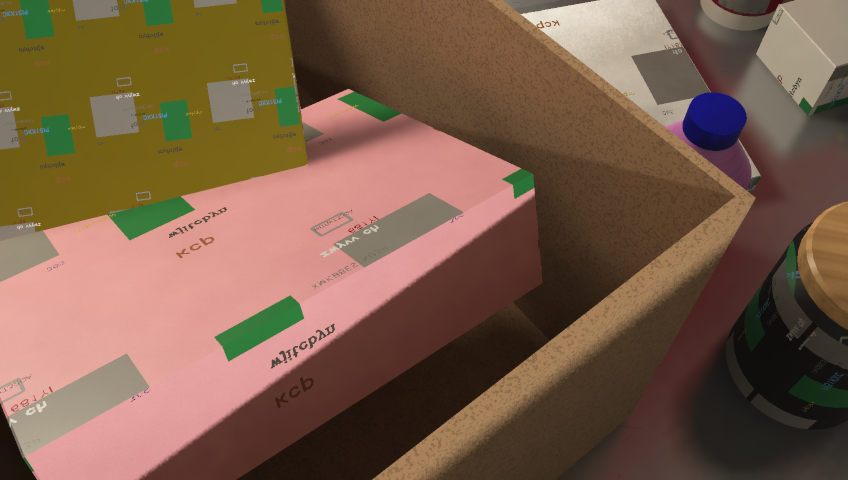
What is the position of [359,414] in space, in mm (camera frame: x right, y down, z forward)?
(-39, 104, 472)

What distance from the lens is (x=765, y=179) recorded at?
568 mm

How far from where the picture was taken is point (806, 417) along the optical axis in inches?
17.63

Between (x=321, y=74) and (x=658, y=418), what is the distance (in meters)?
0.33

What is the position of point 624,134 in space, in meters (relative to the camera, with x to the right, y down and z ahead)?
(0.082, -0.043, 0.322)

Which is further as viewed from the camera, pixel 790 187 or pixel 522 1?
pixel 522 1

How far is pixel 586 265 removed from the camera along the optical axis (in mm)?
407

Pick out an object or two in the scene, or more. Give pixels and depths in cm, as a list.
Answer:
- box [256, 300]: 29.5 cm

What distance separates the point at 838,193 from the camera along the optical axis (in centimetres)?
56.0

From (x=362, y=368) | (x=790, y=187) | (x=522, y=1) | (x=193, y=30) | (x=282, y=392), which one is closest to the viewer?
(x=282, y=392)

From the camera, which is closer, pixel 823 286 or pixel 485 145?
pixel 823 286

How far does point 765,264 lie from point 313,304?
14.12 inches

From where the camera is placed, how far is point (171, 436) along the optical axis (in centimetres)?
27.7

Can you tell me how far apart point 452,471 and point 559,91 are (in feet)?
0.55

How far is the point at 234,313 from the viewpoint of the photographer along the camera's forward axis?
290mm

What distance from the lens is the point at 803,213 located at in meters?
0.55

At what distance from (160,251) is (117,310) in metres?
0.04

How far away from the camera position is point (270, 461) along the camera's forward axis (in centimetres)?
45.7
